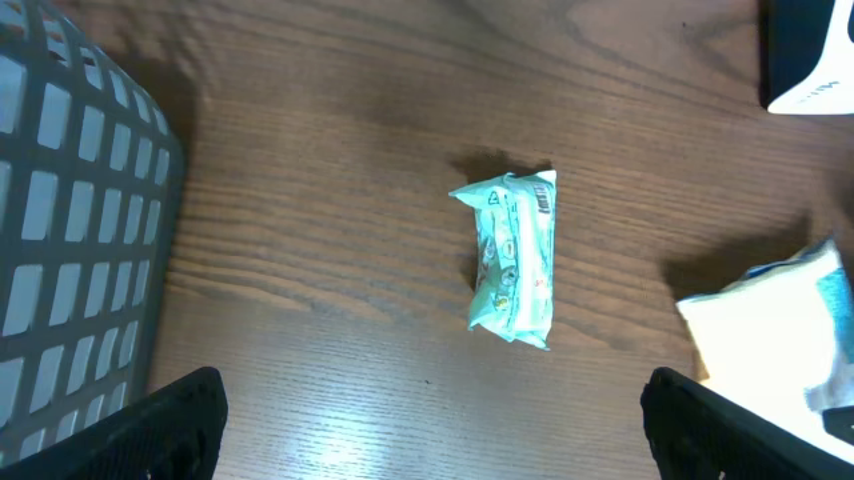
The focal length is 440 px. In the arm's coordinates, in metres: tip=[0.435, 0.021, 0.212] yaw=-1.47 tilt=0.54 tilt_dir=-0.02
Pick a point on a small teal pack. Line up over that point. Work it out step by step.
Small teal pack: pixel (511, 200)
Spot straight below the gripper: (404, 312)
Gap right in the picture ≈ 0.066 m
Gap up in the picture ≈ 0.076 m
Picture right, in the arm's axes = (cos(yaw), sin(yaw)) = (cos(-1.47), sin(-1.47)) = (0.101, -0.995)
Picture up, in the arm's axes = (-sin(yaw), cos(yaw)) = (0.995, 0.101)
Move = gap right · picture right + gap up · picture up = 0.066 · (0.101, -0.995) + 0.076 · (0.995, 0.101) = (0.082, -0.058) m
Goal = tip + move = (0.435, 0.021) + (0.082, -0.058) = (0.517, -0.037) m
Distance to move = √(0.082² + (-0.058)²) = 0.100 m
Lined up before moving (within 0.02 m)? 0.100 ≥ 0.02, so no
